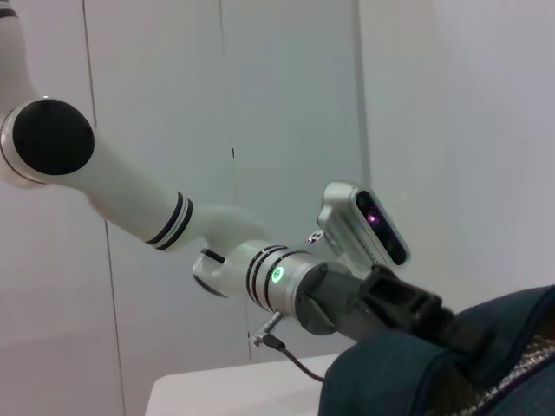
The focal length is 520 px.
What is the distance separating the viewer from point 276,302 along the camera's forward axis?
0.452m

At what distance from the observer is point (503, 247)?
2.819 ft

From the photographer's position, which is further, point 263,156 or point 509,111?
point 263,156

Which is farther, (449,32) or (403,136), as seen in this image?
(403,136)

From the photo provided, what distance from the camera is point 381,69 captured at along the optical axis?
1.304m

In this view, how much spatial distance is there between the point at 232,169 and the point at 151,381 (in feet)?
2.165

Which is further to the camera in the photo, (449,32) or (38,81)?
(38,81)

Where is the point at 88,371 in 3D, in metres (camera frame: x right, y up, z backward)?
(-0.564, -0.467, -1.532)

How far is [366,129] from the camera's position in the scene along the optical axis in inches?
57.68

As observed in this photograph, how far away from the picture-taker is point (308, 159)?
4.890 ft

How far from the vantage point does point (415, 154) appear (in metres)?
1.152

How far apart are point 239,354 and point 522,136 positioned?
1028 millimetres

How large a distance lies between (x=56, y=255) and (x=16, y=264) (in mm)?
117

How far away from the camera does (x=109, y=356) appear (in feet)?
5.018

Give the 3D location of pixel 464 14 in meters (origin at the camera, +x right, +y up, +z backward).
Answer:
(0.312, 0.338, -0.914)

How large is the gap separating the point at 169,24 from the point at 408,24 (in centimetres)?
68.4

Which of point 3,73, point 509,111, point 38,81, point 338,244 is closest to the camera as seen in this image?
point 3,73

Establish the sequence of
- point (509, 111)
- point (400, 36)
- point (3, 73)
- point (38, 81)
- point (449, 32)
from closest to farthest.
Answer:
point (3, 73), point (509, 111), point (449, 32), point (400, 36), point (38, 81)

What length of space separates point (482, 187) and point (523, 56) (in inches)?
8.99

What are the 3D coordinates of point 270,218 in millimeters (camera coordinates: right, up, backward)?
(-38, -25, -1503)

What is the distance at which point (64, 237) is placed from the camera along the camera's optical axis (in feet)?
4.936

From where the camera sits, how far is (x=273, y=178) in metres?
1.496

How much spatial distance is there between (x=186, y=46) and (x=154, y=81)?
13.4cm
